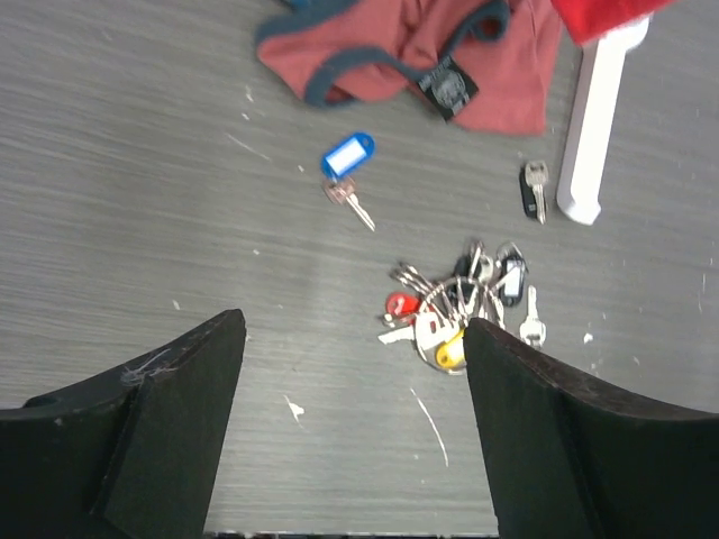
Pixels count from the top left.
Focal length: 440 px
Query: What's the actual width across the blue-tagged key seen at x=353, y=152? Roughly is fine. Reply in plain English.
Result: Probably around 2 cm.
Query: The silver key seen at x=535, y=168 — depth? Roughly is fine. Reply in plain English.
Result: Looks like 39 cm.
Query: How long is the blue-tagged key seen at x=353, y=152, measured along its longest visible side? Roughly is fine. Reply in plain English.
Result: close to 5 cm
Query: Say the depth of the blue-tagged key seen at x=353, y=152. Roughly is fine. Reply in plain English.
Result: About 35 cm.
